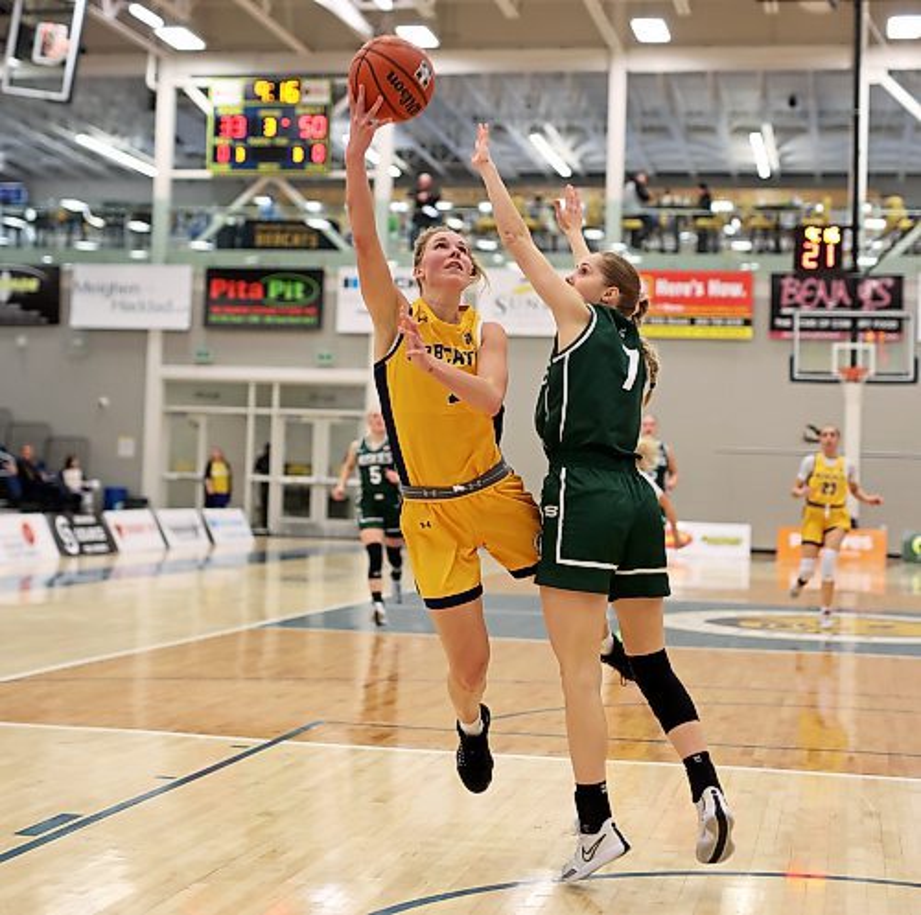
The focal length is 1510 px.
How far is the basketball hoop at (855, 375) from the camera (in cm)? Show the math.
Opposite edges: (839, 373), (868, 373)
Physical span: about 37.3 cm
Span in the image = 868 - 839 = 29 px
Distance = focal length * physical span / span in the image = 1510 * 37.3 / 29 = 1942.2 cm
